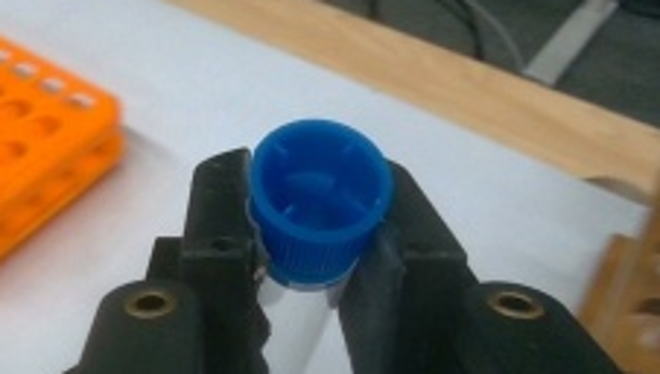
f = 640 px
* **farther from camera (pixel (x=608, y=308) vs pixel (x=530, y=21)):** Pixel (x=530, y=21)
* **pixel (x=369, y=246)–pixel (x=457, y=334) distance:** 1.7 cm
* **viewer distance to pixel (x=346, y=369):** 27.8 cm
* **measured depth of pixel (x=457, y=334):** 7.5 cm
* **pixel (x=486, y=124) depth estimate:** 43.0 cm
